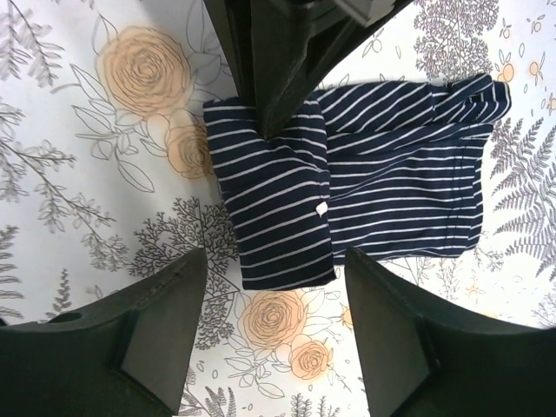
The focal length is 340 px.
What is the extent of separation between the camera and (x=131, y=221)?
0.548 ft

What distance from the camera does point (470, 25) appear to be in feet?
0.690

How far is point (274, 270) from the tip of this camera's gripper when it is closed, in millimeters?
11

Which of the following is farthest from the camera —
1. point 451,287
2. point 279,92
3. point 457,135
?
point 451,287

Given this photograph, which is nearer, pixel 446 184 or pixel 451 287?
pixel 446 184

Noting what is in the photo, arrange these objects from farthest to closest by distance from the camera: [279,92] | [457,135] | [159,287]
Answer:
[457,135], [279,92], [159,287]

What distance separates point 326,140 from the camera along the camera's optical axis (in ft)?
0.557

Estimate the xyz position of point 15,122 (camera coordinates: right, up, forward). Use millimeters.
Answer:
(-113, 39, 144)

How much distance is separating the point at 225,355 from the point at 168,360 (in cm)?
10.4

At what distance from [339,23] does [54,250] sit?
6.09 inches

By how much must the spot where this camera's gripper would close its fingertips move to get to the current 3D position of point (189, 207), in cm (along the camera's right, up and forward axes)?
(-4.4, 2.2, 2.5)

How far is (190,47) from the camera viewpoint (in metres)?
0.161

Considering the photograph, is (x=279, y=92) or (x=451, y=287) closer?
(x=279, y=92)

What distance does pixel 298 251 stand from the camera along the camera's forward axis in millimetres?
152

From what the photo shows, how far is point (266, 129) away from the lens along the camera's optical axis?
0.148m

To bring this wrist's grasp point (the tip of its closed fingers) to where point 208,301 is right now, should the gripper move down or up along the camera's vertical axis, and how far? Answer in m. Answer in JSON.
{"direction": "down", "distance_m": 0.030}

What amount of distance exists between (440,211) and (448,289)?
7.6 centimetres

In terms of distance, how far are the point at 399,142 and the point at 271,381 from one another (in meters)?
0.160

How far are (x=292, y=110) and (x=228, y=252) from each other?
0.272 feet

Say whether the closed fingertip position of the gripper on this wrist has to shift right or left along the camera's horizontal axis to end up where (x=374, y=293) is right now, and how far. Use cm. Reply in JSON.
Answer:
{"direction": "right", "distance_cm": 3.1}

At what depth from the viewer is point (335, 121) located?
179 mm

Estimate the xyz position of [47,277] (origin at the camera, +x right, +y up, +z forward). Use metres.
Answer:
(-0.109, -0.031, 0.159)

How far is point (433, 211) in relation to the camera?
201 millimetres

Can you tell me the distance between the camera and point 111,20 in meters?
0.149

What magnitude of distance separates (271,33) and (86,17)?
3.96 inches

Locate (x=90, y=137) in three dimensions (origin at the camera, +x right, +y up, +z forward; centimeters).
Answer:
(-8.6, 3.4, 15.5)

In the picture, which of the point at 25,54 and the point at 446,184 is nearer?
the point at 25,54
